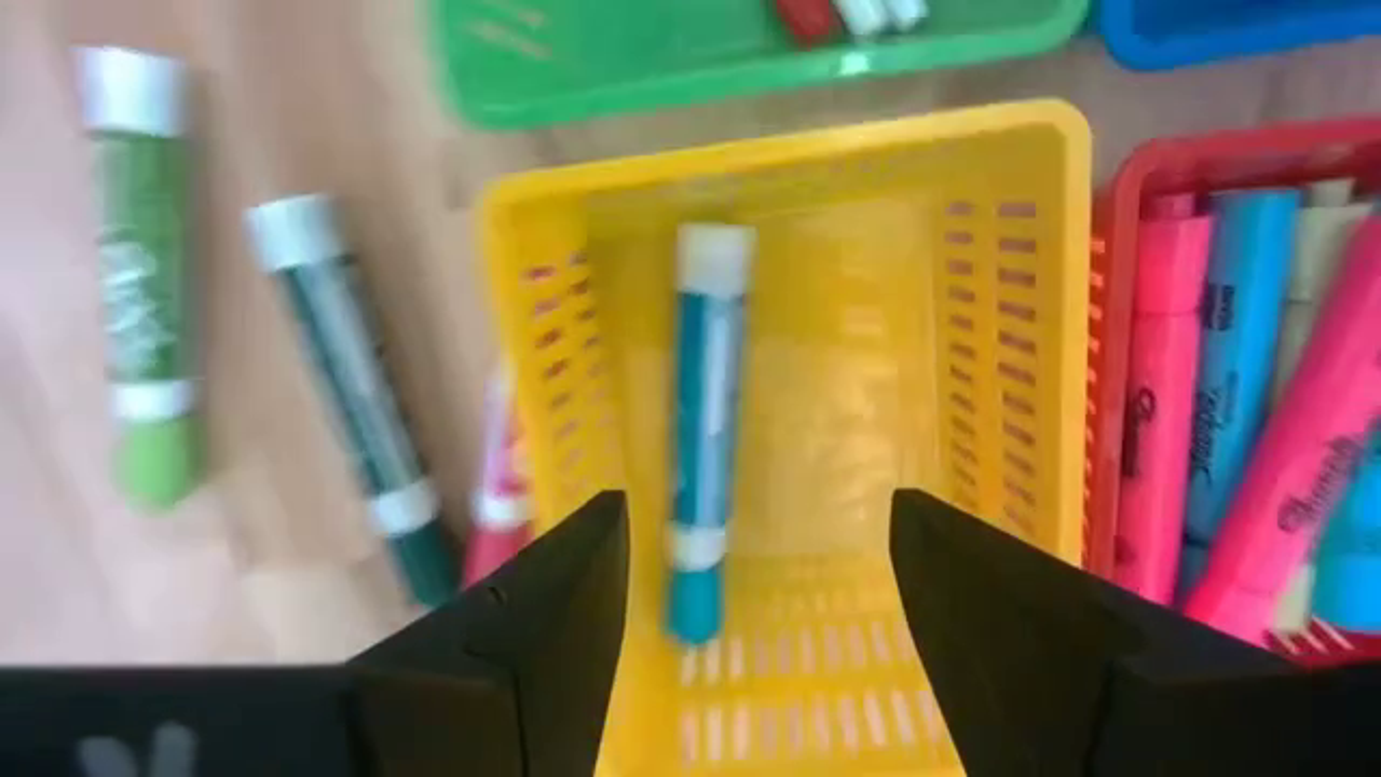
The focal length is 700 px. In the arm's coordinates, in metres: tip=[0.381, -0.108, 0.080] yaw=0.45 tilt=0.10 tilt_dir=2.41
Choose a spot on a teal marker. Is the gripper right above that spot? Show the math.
Teal marker: pixel (706, 421)
Where the gripper would land: (744, 385)
Gap right in the picture ≈ -0.010 m
Gap up in the picture ≈ -0.010 m
Picture right, in the arm's axes = (cos(yaw), sin(yaw)) = (cos(0.45), sin(0.45)) = (0.900, 0.435)
Picture up, in the arm's axes = (-sin(yaw), cos(yaw)) = (-0.435, 0.900)
Move = gap right · picture right + gap up · picture up = -0.010 · (0.900, 0.435) + (-0.010) · (-0.435, 0.900) = (-0.005, -0.013) m
New position = tip + move = (0.381, -0.108) + (-0.005, -0.013) = (0.376, -0.121) m
Length of the move = √((-0.005)² + (-0.013)²) = 0.014 m
Lined up (within 0.02 m)? 0.014 < 0.02, so yes
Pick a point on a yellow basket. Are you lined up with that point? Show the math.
Yellow basket: pixel (1015, 324)
Where the gripper would land: (744, 385)
Gap right in the picture ≈ 0.057 m
Gap up in the picture ≈ 0.020 m
Picture right, in the arm's axes = (cos(yaw), sin(yaw)) = (cos(0.45), sin(0.45)) = (0.900, 0.435)
Picture up, in the arm's axes = (-sin(yaw), cos(yaw)) = (-0.435, 0.900)
Move = gap right · picture right + gap up · picture up = 0.057 · (0.900, 0.435) + 0.020 · (-0.435, 0.900) = (0.043, 0.043) m
New position = tip + move = (0.381, -0.108) + (0.043, 0.043) = (0.424, -0.065) m
Length of the move = √(0.043² + 0.043²) = 0.061 m
Lined up (within 0.02 m)? 0.061 ≥ 0.02, so no
